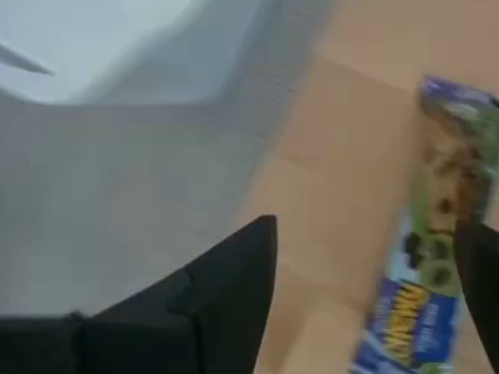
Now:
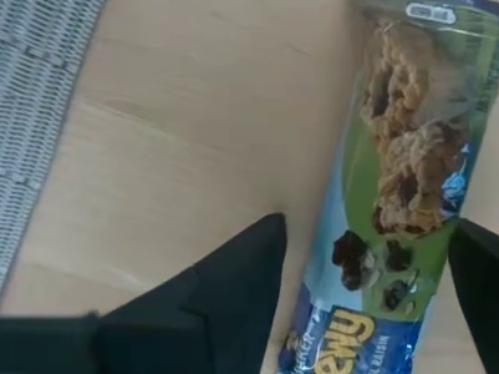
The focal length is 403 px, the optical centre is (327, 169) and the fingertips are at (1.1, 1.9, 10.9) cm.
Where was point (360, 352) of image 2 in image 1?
[418, 314]
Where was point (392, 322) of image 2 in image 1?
[439, 295]
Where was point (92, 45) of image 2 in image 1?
[282, 126]
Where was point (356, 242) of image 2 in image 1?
[415, 238]
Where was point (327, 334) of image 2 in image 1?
[395, 298]
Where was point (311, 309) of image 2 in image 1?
[385, 280]
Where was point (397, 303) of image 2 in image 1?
[442, 282]
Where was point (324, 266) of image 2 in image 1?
[395, 253]
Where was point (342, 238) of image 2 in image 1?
[408, 236]
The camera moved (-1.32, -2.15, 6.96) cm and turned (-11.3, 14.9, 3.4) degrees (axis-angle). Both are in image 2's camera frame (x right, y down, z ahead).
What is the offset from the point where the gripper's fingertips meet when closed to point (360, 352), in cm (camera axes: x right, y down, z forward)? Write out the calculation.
Match in image 1: (418, 314)
Lens distortion: small
Corrected for the turn = (418, 314) rotated by (11.3, -14.9, -3.4) degrees = (315, 224)
Parallax in y = 224 − 352 = -128 px
Pixels from centre = 224 − 169 = 55 px
Depth = (focal length × move down − pixels from centre × move ahead) ÷ parallax = (403 × (-2.15) − 55 × 6.96) ÷ (-128) = (-866.45 − 382.8) ÷ (-128) = -1249.25 ÷ (-128) = 9.8 cm
Right of the camera = (x − centre x) × depth ÷ focal length = (360 − 327) × 9.8 ÷ 403 = 0.8 cm
Down from the camera = (y − centre y) × depth ÷ focal length = (352 − 169) × 9.8 ÷ 403 = 4.5 cm
Offset = (right, down, depth) − fingertips = (0.8, 4.5, 9.8) − (1.1, 1.9, 10.9) = (-0.3, 2.6, -1.1) cm
Between the fingers? no
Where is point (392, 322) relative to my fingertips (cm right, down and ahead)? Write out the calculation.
Match in image 1: (439, 295)
Lens distortion: small
Corrected for the turn = (439, 295) rotated by (11.3, -14.9, -3.4) degrees = (333, 205)
Parallax in y = 205 − 322 = -117 px
Pixels from centre = 205 − 169 = 36 px
Depth = (focal length × move down − pixels from centre × move ahead) ÷ parallax = (403 × (-2.15) − 36 × 6.96) ÷ (-117) = (-866.45 − 250.56) ÷ (-117) = -1117.01 ÷ (-117) = 9.5 cm
Right of the camera = (x − centre x) × depth ÷ focal length = (392 − 327) × 9.5 ÷ 403 = 1.5 cm
Down from the camera = (y − centre y) × depth ÷ focal length = (322 − 169) × 9.5 ÷ 403 = 3.6 cm
Offset = (right, down, depth) − fingertips = (1.5, 3.6, 9.5) − (1.1, 1.9, 10.9) = (0.4, 1.7, -1.4) cm
Between the fingers? maybe
